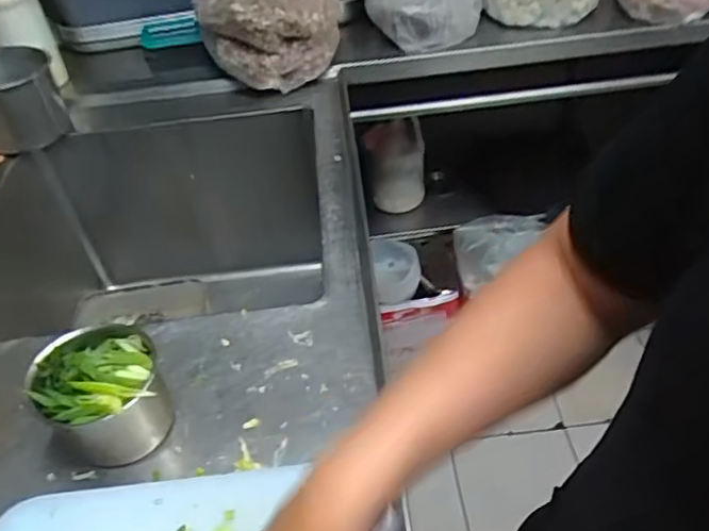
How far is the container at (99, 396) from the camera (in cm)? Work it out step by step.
Edges: (27, 396), (170, 396)
Actual span ≈ 14.1 cm
Apparent span = 170 − 27 = 143 px
Focal length ≈ 610 px
Distance = focal length × actual span / apparent span = 610 × 14.1 / 143 = 60.1 cm
